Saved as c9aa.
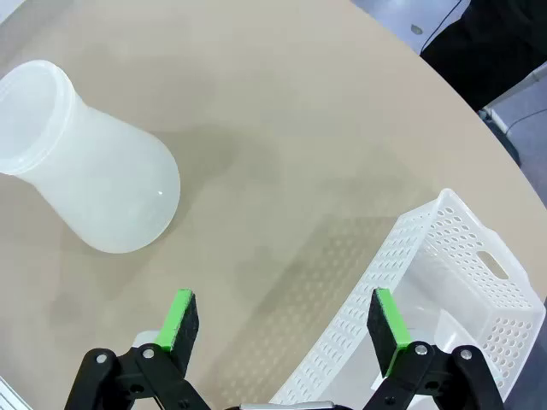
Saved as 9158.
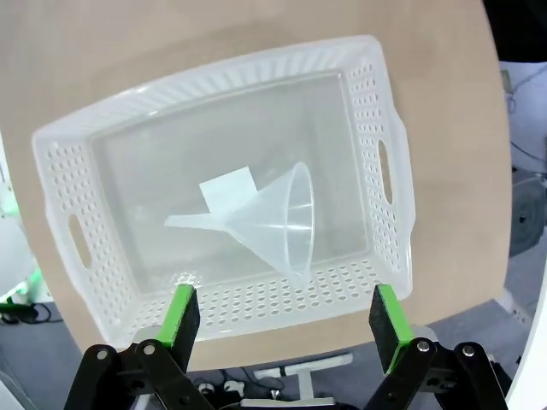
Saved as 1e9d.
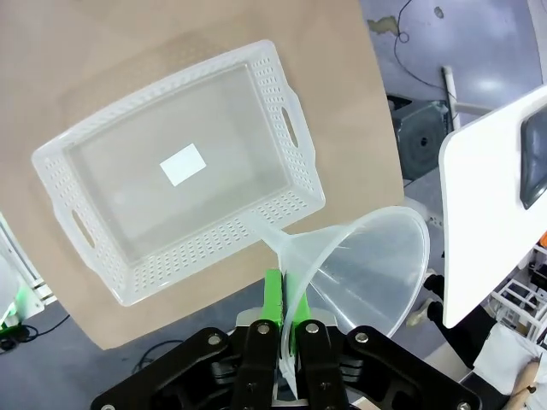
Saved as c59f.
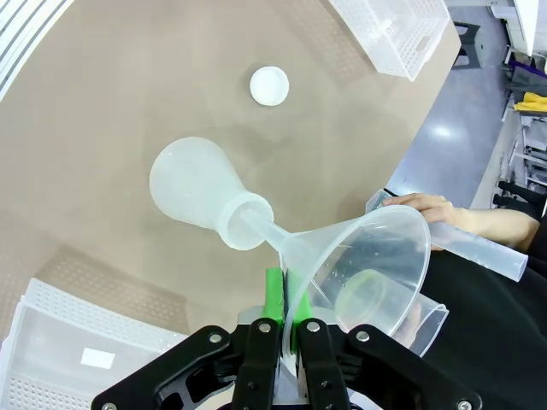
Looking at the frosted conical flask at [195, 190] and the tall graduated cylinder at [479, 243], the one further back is the tall graduated cylinder.
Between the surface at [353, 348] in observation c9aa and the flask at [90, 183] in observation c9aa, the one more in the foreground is the flask at [90, 183] in observation c9aa.
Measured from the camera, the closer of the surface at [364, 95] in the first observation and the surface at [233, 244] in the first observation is the surface at [233, 244] in the first observation.
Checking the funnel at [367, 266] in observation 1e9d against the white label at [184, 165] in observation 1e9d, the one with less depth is the funnel.
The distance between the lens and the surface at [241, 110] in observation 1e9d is 39 centimetres.
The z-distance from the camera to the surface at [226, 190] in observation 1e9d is 42 centimetres.
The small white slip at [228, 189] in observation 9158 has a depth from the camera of 30 centimetres.
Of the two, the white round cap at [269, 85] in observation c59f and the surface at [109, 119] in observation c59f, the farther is the white round cap at [269, 85] in observation c59f.
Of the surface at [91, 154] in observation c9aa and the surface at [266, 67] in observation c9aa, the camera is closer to the surface at [91, 154] in observation c9aa.
